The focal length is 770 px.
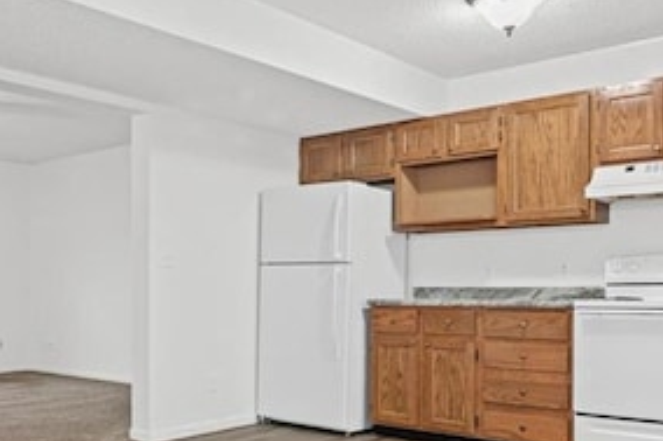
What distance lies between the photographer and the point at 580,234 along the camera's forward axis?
5396 mm

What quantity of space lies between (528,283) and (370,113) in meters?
1.60

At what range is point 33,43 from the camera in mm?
3673

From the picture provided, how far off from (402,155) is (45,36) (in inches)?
116

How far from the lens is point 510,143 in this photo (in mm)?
5438

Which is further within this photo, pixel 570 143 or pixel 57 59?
pixel 570 143

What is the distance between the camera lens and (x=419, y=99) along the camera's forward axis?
18.2 ft

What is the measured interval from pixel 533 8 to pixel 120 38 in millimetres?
2013

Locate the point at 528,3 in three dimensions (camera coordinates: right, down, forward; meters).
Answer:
(0.92, -1.02, 4.02)

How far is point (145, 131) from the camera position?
5.15 meters

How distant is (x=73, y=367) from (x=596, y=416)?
19.1ft

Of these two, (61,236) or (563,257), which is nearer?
(563,257)

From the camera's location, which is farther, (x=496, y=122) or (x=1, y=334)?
(x=1, y=334)

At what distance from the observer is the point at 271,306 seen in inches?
228

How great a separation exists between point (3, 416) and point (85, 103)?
2.66 metres

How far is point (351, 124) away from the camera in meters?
5.86

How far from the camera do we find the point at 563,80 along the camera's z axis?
542 centimetres

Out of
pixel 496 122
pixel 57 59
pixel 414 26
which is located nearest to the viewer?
pixel 57 59

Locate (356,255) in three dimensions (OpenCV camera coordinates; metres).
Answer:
(0.16, 0.26, 5.56)

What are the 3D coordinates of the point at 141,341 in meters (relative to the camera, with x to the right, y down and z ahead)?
(-1.29, 0.82, 5.05)

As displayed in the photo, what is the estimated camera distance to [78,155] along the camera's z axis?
27.8 ft

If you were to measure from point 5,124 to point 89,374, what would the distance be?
296cm

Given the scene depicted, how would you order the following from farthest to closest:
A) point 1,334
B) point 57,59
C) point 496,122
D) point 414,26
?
point 1,334
point 496,122
point 414,26
point 57,59
